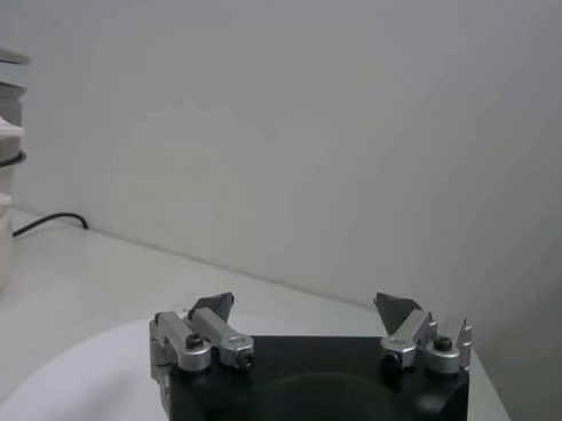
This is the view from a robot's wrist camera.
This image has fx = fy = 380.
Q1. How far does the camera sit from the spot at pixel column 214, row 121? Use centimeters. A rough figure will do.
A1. 57

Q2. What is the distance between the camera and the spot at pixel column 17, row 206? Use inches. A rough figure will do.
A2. 27

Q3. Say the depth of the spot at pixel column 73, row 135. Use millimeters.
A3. 635

